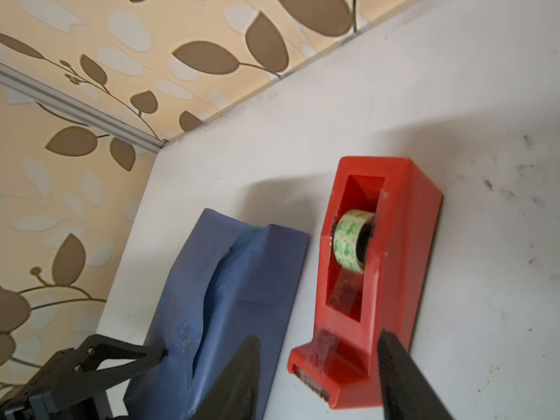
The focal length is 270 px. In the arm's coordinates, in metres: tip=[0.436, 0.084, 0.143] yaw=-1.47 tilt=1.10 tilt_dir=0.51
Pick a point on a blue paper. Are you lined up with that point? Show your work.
Blue paper: at (229, 290)
Where the gripper would land if lowered straight down: (436, 352)
Gap right in the picture: about -0.138 m
Gap up in the picture: about 0.043 m
Picture right, in the arm's axes = (cos(yaw), sin(yaw)) = (cos(-1.47), sin(-1.47)) = (0.101, -0.995)
Picture up, in the arm's axes = (-sin(yaw), cos(yaw)) = (0.995, 0.101)
Move = gap right * picture right + gap up * picture up = -0.138 * (0.101, -0.995) + 0.043 * (0.995, 0.101) = (0.029, 0.142) m
New position = tip + move = (0.436, 0.084) + (0.029, 0.142) = (0.465, 0.226) m
Length of the move = sqrt(0.029^2 + 0.142^2) = 0.145 m
Lined up (within 0.02 m)? 0.145 >= 0.02, so no
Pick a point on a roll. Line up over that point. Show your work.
Roll: at (351, 235)
Where the gripper would land if lowered straight down: (436, 352)
Gap right in the picture: about -0.016 m
Gap up in the picture: about 0.060 m
Picture right, in the arm's axes = (cos(yaw), sin(yaw)) = (cos(-1.47), sin(-1.47)) = (0.101, -0.995)
Picture up, in the arm's axes = (-sin(yaw), cos(yaw)) = (0.995, 0.101)
Move = gap right * picture right + gap up * picture up = -0.016 * (0.101, -0.995) + 0.060 * (0.995, 0.101) = (0.058, 0.022) m
New position = tip + move = (0.436, 0.084) + (0.058, 0.022) = (0.494, 0.106) m
Length of the move = sqrt(0.058^2 + 0.022^2) = 0.062 m
Lined up before the move (within 0.02 m)? 0.062 >= 0.02, so no
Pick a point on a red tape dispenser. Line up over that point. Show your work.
Red tape dispenser: at (384, 203)
Where the gripper would land if lowered straight down: (436, 352)
Gap right in the picture: about 0.005 m (measured in the arm's xy plane; from this camera angle, the point appears left of the landing spot)
Gap up in the picture: about 0.078 m
Picture right, in the arm's axes = (cos(yaw), sin(yaw)) = (cos(-1.47), sin(-1.47)) = (0.101, -0.995)
Picture up, in the arm's axes = (-sin(yaw), cos(yaw)) = (0.995, 0.101)
Move = gap right * picture right + gap up * picture up = 0.005 * (0.101, -0.995) + 0.078 * (0.995, 0.101) = (0.078, 0.003) m
New position = tip + move = (0.436, 0.084) + (0.078, 0.003) = (0.514, 0.087) m
Length of the move = sqrt(0.078^2 + 0.003^2) = 0.078 m
Lined up before the move (within 0.02 m)? 0.078 >= 0.02, so no
